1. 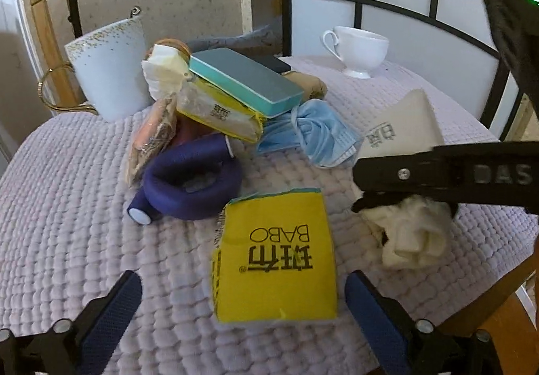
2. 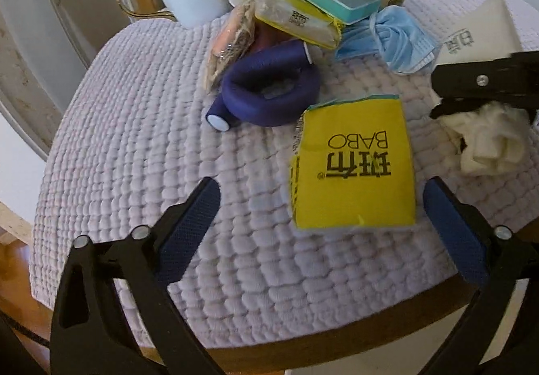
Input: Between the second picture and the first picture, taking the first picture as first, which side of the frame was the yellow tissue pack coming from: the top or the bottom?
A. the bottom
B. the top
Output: A.
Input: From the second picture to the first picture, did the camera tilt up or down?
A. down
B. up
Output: B.
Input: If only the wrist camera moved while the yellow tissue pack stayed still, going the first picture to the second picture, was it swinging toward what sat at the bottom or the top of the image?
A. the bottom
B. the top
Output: A.
